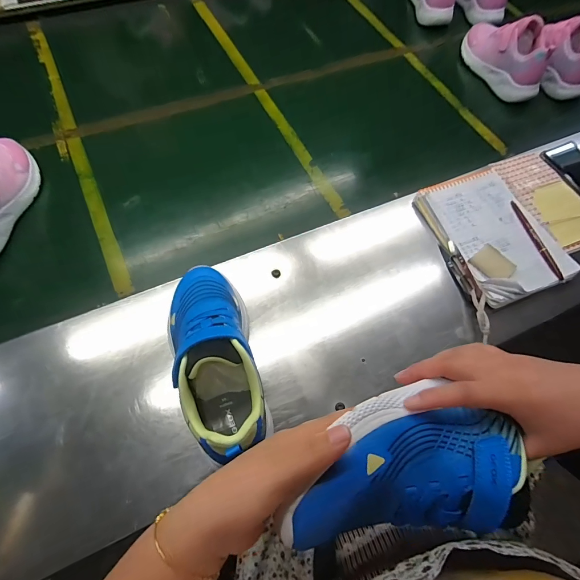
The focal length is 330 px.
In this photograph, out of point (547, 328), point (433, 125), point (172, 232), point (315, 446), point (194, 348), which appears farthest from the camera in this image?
point (433, 125)

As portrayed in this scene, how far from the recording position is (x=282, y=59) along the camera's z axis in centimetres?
96.9

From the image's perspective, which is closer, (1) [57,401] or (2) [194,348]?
(2) [194,348]

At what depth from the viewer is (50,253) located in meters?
0.535

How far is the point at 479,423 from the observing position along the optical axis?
0.784ft

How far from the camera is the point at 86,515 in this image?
1.046ft

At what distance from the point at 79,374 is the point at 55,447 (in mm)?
80

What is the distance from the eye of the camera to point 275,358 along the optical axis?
1.326ft

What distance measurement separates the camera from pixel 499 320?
21.11 inches

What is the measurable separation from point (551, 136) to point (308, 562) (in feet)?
2.882

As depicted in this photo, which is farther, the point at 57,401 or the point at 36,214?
the point at 36,214

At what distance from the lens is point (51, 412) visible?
1.234 feet

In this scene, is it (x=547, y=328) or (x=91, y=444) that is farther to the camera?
(x=547, y=328)

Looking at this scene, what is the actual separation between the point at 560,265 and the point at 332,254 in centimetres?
32.0

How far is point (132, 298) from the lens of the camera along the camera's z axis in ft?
1.460

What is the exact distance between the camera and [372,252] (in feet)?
1.583

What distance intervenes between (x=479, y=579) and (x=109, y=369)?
1.336 feet

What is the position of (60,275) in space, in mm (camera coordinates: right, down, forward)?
(-348, -19, 520)

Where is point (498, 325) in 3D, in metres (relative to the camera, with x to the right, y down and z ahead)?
(0.350, 0.063, 0.537)

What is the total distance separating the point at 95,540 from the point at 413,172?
0.874 m

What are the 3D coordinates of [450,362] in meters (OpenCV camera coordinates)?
(0.137, 0.063, 0.270)

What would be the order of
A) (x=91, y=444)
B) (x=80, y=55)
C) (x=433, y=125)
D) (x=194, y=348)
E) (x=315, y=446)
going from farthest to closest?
(x=80, y=55) > (x=433, y=125) > (x=91, y=444) > (x=194, y=348) > (x=315, y=446)

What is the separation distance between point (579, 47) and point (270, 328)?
82.3 cm
